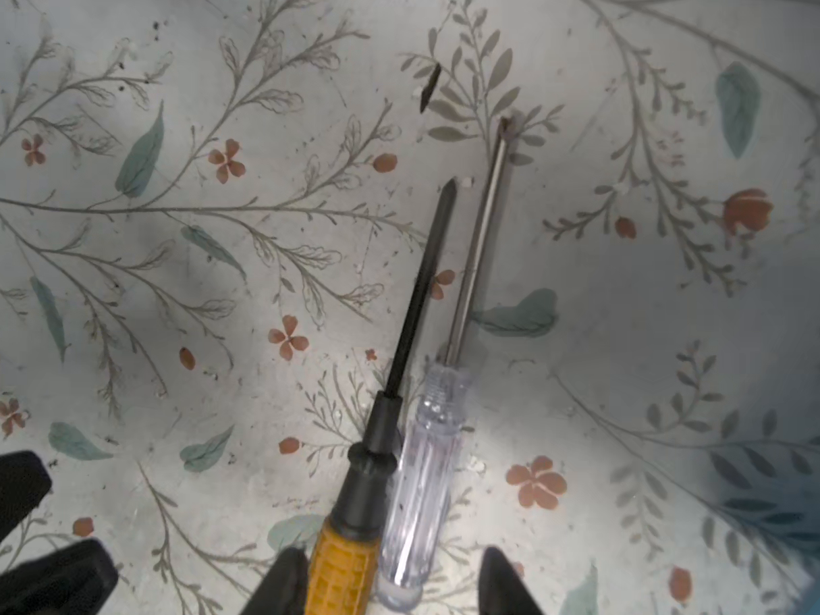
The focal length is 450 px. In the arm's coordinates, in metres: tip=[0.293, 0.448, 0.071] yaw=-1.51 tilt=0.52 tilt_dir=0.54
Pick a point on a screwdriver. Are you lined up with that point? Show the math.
Screwdriver: at (341, 571)
Going straight down, the gripper lands at: (432, 475)
Gap right in the picture ~ -0.025 m
Gap up in the picture ~ -0.023 m
Picture right, in the arm's axes = (cos(yaw), sin(yaw)) = (cos(-1.51), sin(-1.51)) = (0.061, -0.998)
Picture up, in the arm's axes = (-sin(yaw), cos(yaw)) = (0.998, 0.061)
Move = gap right * picture right + gap up * picture up = -0.025 * (0.061, -0.998) + (-0.023) * (0.998, 0.061) = (-0.024, 0.024) m
New position = tip + move = (0.293, 0.448) + (-0.024, 0.024) = (0.269, 0.472) m
Length of the move = sqrt((-0.024)**2 + 0.024**2) = 0.034 m
Lined up (within 0.02 m)? 0.034 >= 0.02, so no
